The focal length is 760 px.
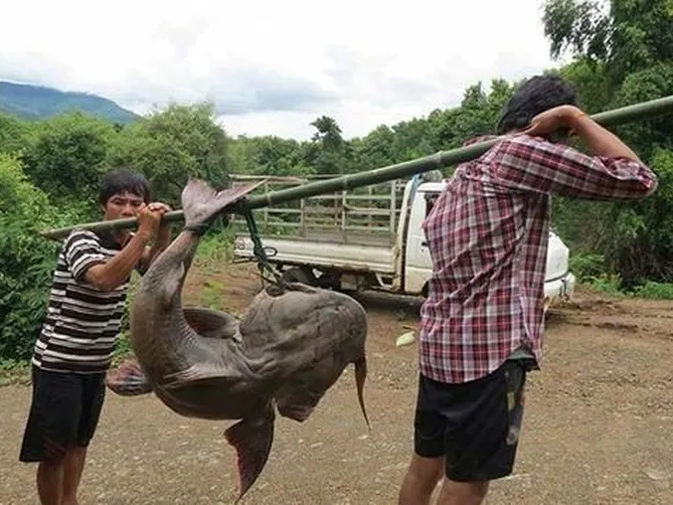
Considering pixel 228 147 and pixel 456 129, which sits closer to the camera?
pixel 456 129

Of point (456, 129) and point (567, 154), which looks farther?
point (456, 129)

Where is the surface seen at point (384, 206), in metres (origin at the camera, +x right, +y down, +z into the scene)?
(0.67, -0.65, 10.64)

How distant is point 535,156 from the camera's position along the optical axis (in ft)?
7.11

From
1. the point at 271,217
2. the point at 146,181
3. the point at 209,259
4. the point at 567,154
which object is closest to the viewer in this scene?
the point at 567,154

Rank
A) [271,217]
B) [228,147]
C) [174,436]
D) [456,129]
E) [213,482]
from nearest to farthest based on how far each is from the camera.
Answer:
[213,482] → [174,436] → [271,217] → [456,129] → [228,147]

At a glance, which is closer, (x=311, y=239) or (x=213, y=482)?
(x=213, y=482)

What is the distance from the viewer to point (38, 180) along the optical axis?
24.4 meters

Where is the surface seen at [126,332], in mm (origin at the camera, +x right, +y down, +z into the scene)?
(-2132, 813, 7729)

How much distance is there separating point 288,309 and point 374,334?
287 inches

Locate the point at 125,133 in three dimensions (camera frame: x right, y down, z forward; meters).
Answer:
(-7.82, -4.41, 28.21)

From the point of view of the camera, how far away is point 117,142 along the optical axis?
25.5m

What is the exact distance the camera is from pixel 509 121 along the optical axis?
236 cm

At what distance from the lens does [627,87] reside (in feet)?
42.9

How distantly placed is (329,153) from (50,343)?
26079mm

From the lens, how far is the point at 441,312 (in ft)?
8.00

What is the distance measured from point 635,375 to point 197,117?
24.4m

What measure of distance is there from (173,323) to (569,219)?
599 inches

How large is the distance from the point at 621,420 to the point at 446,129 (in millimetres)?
18036

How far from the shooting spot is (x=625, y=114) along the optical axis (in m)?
2.02

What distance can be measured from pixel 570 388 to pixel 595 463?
195cm

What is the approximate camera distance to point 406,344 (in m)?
8.73

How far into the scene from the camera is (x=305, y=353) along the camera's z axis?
7.07 ft
